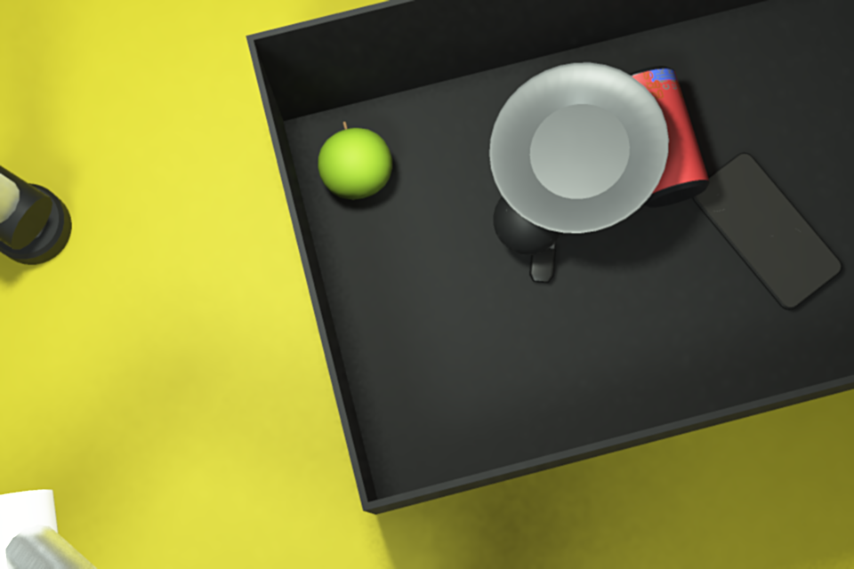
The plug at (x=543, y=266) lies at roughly 4.1 ft from the camera.
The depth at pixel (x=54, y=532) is 2.8 ft.
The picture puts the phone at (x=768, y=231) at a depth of 4.1 ft.
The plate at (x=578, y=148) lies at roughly 4.0 ft from the camera.
